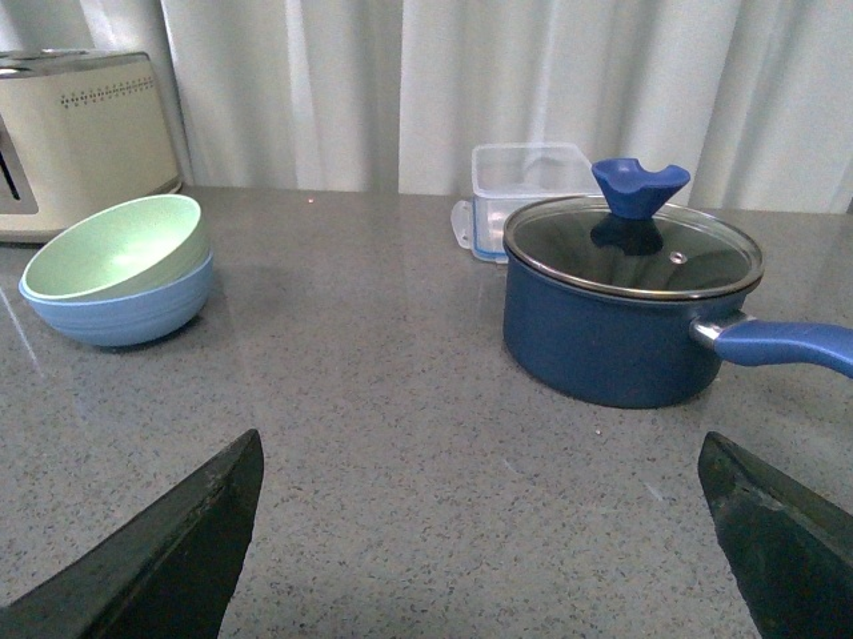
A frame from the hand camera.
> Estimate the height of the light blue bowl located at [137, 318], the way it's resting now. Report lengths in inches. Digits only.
2.1
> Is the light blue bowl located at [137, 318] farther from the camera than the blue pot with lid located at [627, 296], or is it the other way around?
light blue bowl
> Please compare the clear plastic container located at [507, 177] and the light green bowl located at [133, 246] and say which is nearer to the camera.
light green bowl
